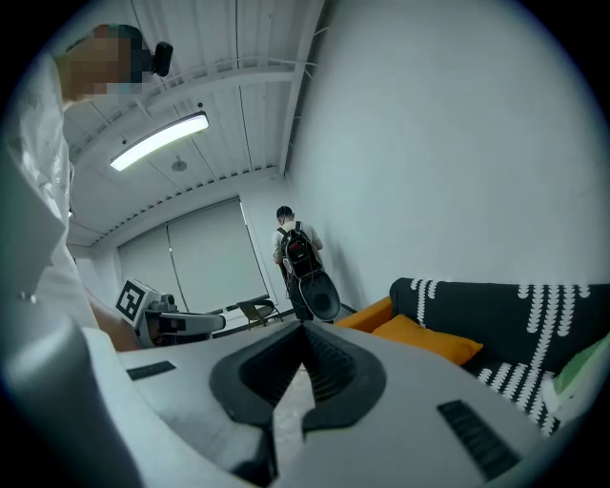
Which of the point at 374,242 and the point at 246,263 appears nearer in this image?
the point at 374,242

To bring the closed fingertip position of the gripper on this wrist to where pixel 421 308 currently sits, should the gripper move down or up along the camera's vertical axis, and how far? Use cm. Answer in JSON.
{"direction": "down", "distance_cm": 28.4}

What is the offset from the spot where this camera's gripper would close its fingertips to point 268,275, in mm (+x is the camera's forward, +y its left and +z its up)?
(2456, 697, -443)

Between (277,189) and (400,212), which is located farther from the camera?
(277,189)

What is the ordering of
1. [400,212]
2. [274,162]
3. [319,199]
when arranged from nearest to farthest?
[400,212]
[319,199]
[274,162]

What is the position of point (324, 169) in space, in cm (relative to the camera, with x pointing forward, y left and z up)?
(141.0, -19.2, 85.6)

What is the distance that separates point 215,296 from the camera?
7.957 ft

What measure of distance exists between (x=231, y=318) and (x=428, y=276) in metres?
3.042

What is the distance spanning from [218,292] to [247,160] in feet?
8.144

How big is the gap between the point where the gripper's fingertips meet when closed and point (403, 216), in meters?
0.906

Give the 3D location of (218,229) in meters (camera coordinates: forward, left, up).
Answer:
(2.499, 1.693, 0.383)

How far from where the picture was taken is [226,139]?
1.561 meters

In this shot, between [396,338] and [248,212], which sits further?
[248,212]

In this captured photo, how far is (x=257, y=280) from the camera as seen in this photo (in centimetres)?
261.6

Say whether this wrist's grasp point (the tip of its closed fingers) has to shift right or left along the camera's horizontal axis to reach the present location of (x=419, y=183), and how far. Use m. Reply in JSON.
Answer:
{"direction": "right", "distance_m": 0.590}

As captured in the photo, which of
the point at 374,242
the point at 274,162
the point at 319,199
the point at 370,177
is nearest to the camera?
the point at 370,177

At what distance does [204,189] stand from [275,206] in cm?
145.7

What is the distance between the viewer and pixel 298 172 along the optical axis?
207.6cm

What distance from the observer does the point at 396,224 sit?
0.814 metres

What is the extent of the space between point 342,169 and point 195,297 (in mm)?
3226

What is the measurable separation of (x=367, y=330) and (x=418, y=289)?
15.83 inches

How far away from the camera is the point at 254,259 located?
2.619 meters

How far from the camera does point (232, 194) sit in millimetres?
2456

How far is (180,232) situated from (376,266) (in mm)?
3352

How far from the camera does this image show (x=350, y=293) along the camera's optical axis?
1.676 m

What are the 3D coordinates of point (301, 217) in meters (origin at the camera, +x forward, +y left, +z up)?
(2.514, 0.088, 0.557)

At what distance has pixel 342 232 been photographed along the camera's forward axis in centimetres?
146.9
